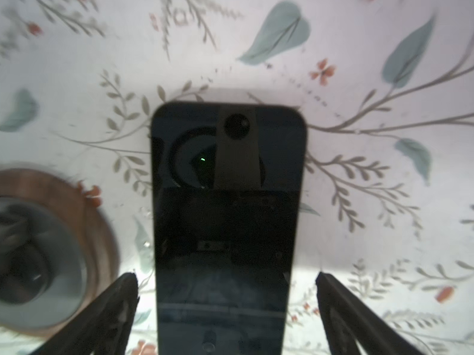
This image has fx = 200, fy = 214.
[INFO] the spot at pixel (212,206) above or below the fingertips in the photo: above
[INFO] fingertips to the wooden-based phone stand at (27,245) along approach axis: 0.012 m
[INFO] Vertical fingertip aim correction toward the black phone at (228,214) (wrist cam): up
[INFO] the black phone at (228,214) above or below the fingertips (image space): above
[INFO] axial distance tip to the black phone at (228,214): 0.017 m
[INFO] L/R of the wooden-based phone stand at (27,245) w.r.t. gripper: left
